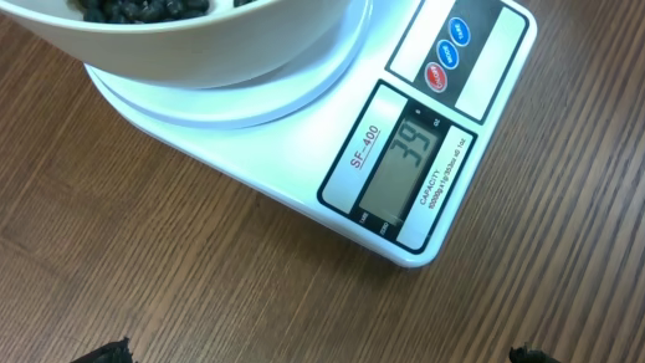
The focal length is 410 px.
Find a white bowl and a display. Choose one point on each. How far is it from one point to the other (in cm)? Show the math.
White bowl: at (208, 51), depth: about 11.9 cm
Display: at (411, 148), depth: about 19.1 cm
Difference in the image plane: about 7.6 cm
Depth difference = 19.1 - 11.9 = 7.2 cm
Distance = sqrt(difference in the image plane^2 + depth difference^2) = sqrt(7.6^2 + 7.2^2) = 10.5 cm
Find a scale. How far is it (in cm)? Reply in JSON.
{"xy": [353, 132], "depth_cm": 18.8}
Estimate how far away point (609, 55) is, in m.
0.226
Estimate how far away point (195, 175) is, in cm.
20.6
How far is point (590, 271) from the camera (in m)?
0.204
